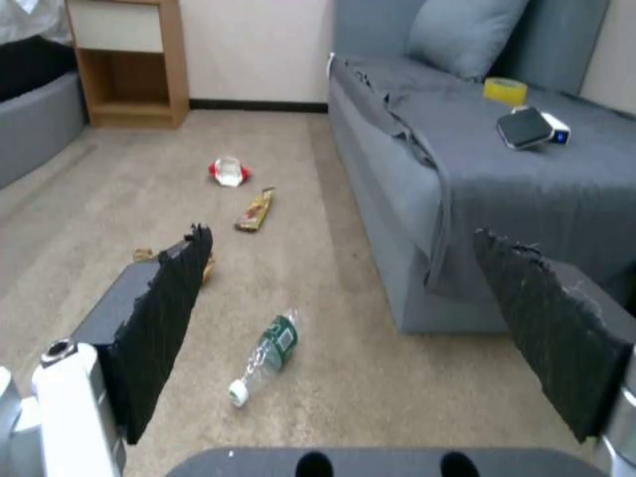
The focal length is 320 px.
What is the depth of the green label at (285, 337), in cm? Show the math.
Real size ≈ 5.3 cm
Edge pixels: (274, 345), (296, 330)
Apparent size = √((296 - 274)² + (345 - 330)²) = 27 px
Distance from the camera = focal length × real size / apparent size = 320 × 5.3 / 27 = 62.8 cm
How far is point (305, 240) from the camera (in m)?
0.98
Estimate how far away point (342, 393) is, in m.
0.62
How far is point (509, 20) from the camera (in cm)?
111.9
